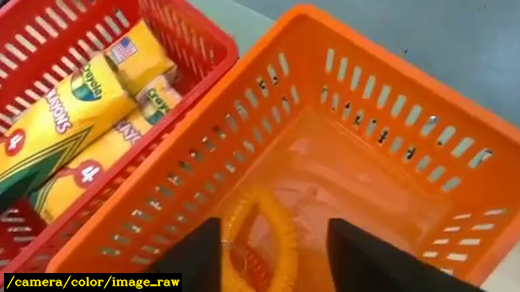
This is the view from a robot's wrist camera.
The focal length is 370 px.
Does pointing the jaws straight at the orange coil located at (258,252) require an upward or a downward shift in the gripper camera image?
down
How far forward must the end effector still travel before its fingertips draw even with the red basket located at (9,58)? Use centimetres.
10.8
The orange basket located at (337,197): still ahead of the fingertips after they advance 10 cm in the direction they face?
no
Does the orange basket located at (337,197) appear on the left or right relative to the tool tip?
right
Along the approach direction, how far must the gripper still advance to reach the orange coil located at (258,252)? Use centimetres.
6.0
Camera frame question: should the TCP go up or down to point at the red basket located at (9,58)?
up
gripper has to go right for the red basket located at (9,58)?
no
